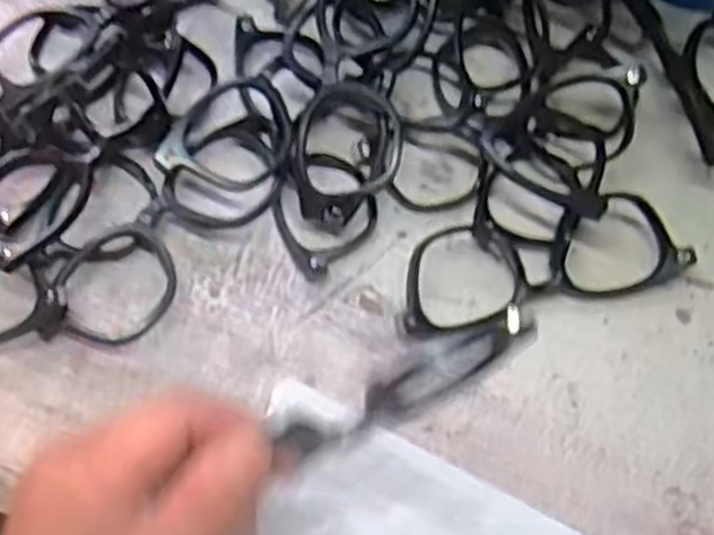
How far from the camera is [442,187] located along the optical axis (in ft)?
1.414

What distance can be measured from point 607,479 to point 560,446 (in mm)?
23

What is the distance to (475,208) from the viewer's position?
1.392 feet

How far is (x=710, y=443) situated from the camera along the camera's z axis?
1.296 feet

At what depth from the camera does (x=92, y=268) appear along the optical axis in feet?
1.290

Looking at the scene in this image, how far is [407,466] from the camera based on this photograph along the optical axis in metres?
0.361

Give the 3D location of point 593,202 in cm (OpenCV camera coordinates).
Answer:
(10.7, -3.0, 40.8)

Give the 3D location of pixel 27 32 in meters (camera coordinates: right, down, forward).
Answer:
(-0.166, -0.119, 0.437)

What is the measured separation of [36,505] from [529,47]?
329mm

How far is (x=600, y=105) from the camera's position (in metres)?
0.453

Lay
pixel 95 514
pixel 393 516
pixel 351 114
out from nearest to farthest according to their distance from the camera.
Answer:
pixel 95 514
pixel 393 516
pixel 351 114

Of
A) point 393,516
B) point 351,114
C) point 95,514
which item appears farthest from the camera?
point 351,114

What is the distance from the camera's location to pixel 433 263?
41.1cm

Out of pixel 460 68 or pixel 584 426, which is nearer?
pixel 584 426

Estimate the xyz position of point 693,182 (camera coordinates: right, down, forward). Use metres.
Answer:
(0.166, -0.042, 0.446)

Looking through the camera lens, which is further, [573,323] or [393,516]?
[573,323]

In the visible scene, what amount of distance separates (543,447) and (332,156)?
0.163 metres

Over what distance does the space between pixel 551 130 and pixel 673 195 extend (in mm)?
67

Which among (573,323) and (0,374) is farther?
(573,323)

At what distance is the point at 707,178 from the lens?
0.448 meters

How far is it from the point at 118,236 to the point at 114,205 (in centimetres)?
2.7

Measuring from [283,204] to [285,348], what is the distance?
2.72 inches

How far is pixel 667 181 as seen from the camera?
1.455 ft
